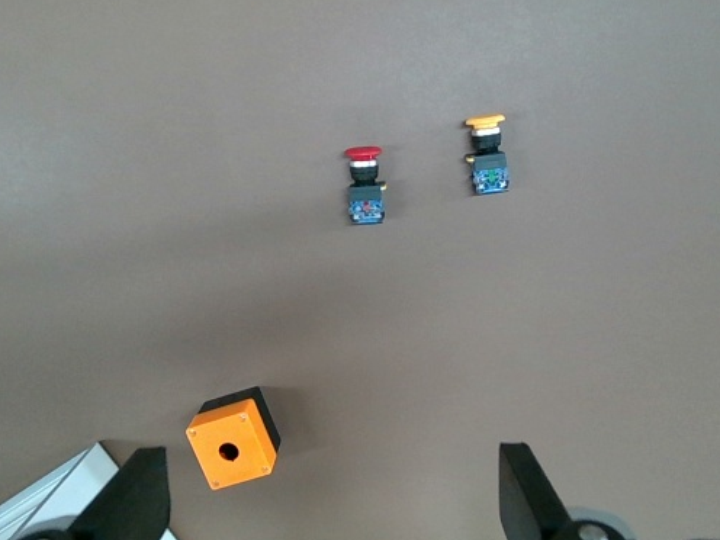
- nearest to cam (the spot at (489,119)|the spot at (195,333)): spot at (489,119)
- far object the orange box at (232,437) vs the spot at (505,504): orange box at (232,437)
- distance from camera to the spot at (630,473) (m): 0.666
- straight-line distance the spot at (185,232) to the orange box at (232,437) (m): 0.227
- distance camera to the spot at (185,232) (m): 0.617
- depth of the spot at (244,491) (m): 0.695
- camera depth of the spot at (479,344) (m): 0.634
